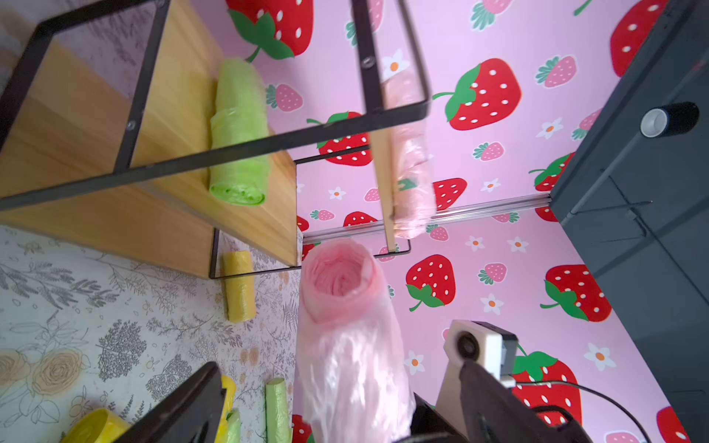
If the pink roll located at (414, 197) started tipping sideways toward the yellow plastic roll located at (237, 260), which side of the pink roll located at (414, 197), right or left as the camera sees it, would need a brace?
left

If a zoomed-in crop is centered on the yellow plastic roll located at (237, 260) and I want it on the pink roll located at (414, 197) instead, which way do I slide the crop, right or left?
right

